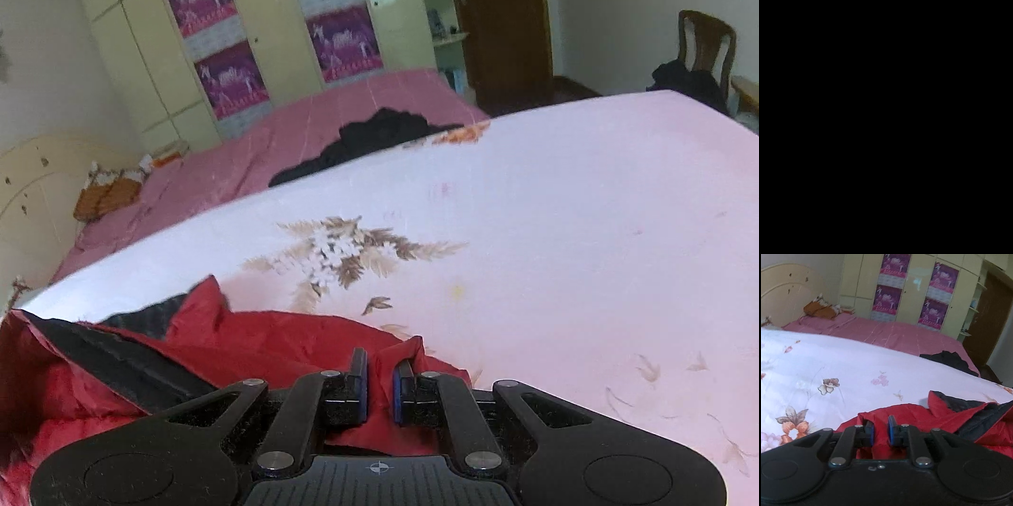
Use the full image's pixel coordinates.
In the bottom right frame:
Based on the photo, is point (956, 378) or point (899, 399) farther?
point (956, 378)

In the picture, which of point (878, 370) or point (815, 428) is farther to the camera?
point (878, 370)

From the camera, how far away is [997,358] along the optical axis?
8.034ft

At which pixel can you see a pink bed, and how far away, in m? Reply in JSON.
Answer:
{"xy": [895, 333], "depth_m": 1.344}

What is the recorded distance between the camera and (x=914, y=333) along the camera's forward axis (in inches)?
59.08

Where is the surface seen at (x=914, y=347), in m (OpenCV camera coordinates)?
(0.234, -0.274, 1.186)

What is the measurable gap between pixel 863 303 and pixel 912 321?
80.5cm

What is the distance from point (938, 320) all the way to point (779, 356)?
225.0 centimetres

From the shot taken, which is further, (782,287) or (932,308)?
(932,308)

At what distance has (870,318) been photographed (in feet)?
7.045

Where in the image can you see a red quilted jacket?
(1001,428)

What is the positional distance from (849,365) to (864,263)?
2.141 m

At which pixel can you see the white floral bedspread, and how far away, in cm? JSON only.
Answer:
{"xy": [826, 370], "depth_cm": 30.9}

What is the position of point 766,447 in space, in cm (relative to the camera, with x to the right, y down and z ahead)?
(-17.9, 9.8, 13.8)

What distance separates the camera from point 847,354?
0.374m

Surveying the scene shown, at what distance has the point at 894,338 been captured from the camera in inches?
47.48

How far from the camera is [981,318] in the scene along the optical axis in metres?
2.199

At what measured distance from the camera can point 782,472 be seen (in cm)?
4.2

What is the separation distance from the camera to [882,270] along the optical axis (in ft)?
5.472

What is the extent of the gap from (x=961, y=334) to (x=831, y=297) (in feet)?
7.604

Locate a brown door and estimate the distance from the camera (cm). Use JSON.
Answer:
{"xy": [995, 312], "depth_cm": 203.4}
